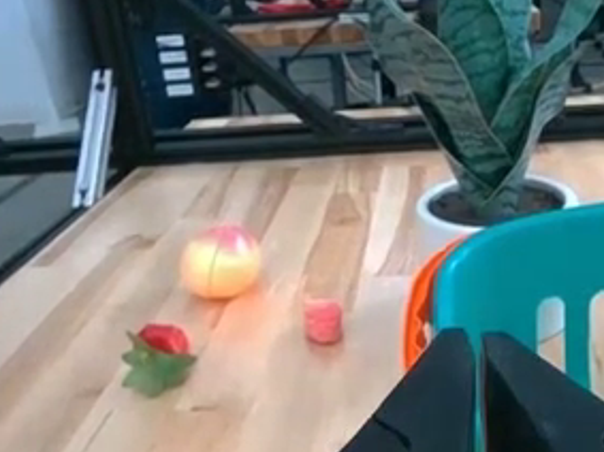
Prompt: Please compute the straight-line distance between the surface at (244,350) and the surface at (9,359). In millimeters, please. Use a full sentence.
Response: The direct distance between the surface at (244,350) and the surface at (9,359) works out to 146 mm.

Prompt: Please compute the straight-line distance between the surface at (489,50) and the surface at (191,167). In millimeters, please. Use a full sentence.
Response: The direct distance between the surface at (489,50) and the surface at (191,167) works out to 437 mm.

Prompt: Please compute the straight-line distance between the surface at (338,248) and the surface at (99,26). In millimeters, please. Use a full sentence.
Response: The direct distance between the surface at (338,248) and the surface at (99,26) works out to 365 mm.

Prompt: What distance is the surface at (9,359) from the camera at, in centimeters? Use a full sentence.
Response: The camera is separated from the surface at (9,359) by 46.5 cm.

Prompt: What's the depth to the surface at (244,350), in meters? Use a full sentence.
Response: The z-distance from the camera to the surface at (244,350) is 0.440 m.

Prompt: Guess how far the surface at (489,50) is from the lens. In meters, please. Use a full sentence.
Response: Along the camera's viewing axis, the surface at (489,50) is 0.391 m out.

